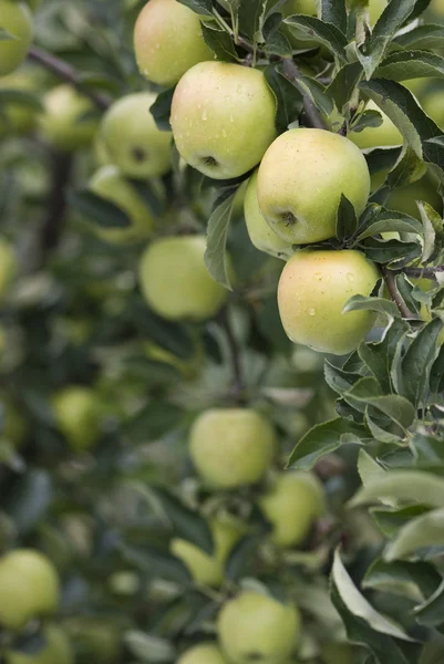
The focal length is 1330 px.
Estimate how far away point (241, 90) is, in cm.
81.9
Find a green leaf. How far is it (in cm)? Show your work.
Position in the image: (219, 242)
Edges: (217, 281), (226, 198)
Span in pixels = √((226 − 217)² + (281 − 198)²) = 83 px
Actual span ≈ 5.5 cm
Distance from the camera = focal length × actual span ÷ span in pixels = 1330 × 5.5 ÷ 83 = 88.1 cm
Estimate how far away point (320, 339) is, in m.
0.799
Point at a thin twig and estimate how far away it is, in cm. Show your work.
Position in the image: (68, 75)
Edges: (30, 48), (109, 105)
Span in pixels = √((109 − 30)² + (105 − 48)²) = 97 px
Actual span ≈ 8.8 cm
Distance from the camera = focal length × actual span ÷ span in pixels = 1330 × 8.8 ÷ 97 = 120.7 cm
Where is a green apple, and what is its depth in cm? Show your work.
Position in the image: (223, 118)
Edges: (222, 62), (224, 178)
Span in pixels = √((224 − 222)² + (178 − 62)²) = 116 px
Actual span ≈ 7.2 cm
Distance from the camera = focal length × actual span ÷ span in pixels = 1330 × 7.2 ÷ 116 = 82.6 cm
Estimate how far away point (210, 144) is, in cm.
81.9
